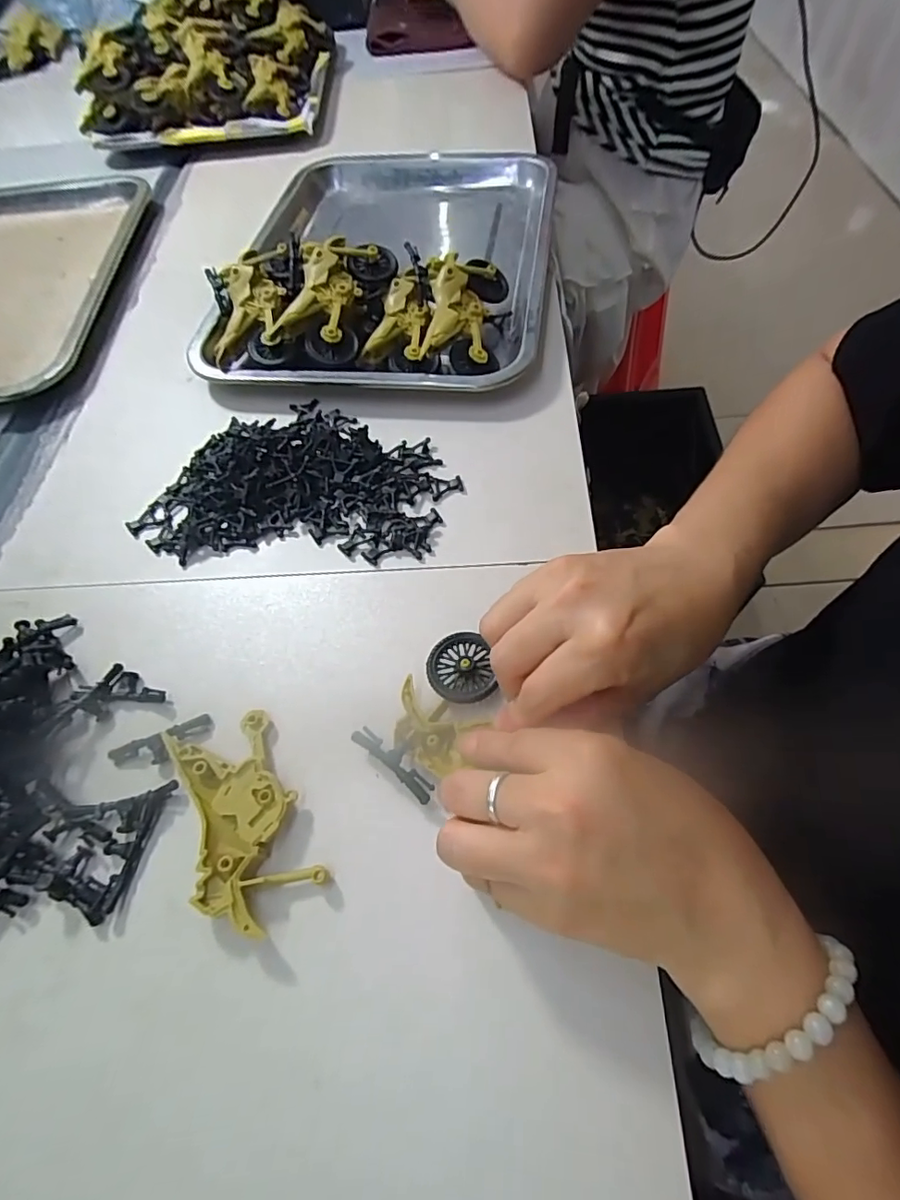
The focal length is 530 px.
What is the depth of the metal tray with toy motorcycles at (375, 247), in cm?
44.7
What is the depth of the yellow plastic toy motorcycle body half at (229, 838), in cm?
24.6
